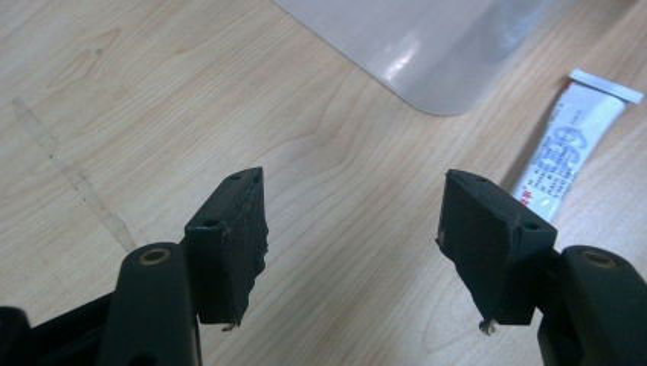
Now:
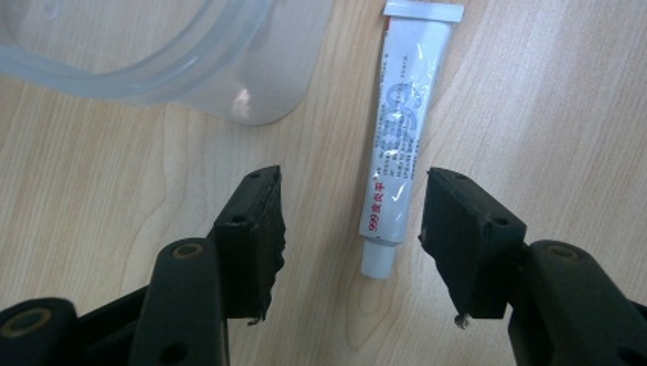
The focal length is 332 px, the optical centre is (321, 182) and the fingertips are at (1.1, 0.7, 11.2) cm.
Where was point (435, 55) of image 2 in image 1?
[608, 118]
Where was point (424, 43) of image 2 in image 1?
[600, 107]
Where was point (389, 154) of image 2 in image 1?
[545, 173]
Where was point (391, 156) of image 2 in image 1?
[546, 175]
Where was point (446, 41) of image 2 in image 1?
[619, 113]
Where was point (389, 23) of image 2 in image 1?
[570, 85]
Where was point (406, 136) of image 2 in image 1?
[565, 165]
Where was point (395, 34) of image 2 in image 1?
[574, 94]
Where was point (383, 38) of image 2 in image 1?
[560, 94]
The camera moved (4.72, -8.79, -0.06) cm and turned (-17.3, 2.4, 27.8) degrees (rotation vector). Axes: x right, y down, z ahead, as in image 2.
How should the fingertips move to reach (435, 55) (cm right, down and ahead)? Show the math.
In image 1: (608, 118)
Lens distortion: small
Corrected for the turn = (608, 118) rotated by (17.3, -2.4, -27.8) degrees = (537, -138)
Parallax in y = -138 - 55 = -193 px
Pixels from centre = -138 - 182 = -320 px
Depth = (focal length * move down - pixels from centre * move ahead) / parallax = (332 * (-8.79) - (-320) * (-0.06)) / (-193) = (-2918.28 - 19.2) / (-193) = -2937.48 / (-193) = 15.2 cm
Right of the camera = (x - centre x) * depth / focal length = (435 - 321) * 15.2 / 332 = 5.2 cm
Down from the camera = (y - centre y) * depth / focal length = (55 - 182) * 15.2 / 332 = -5.8 cm
Offset = (right, down, depth) - fingertips = (5.2, -5.8, 15.2) - (1.1, 0.7, 11.2) = (4.1, -6.5, 4.0) cm
Would closing now pinch that exact spot? no
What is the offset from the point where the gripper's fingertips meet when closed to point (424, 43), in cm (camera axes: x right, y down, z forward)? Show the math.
In image 1: (600, 107)
Lens distortion: small
Corrected for the turn = (600, 107) rotated by (17.3, -2.4, -27.8) degrees = (525, -148)
Parallax in y = -148 - 43 = -191 px
Pixels from centre = -148 - 182 = -330 px
Depth = (focal length * move down - pixels from centre * move ahead) / parallax = (332 * (-8.79) - (-330) * (-0.06)) / (-191) = (-2918.28 - 19.8) / (-191) = -2938.08 / (-191) = 15.4 cm
Right of the camera = (x - centre x) * depth / focal length = (424 - 321) * 15.4 / 332 = 4.8 cm
Down from the camera = (y - centre y) * depth / focal length = (43 - 182) * 15.4 / 332 = -6.4 cm
Offset = (right, down, depth) - fingertips = (4.8, -6.4, 15.4) - (1.1, 0.7, 11.2) = (3.7, -7.1, 4.2) cm
Would closing now pinch that exact spot? no
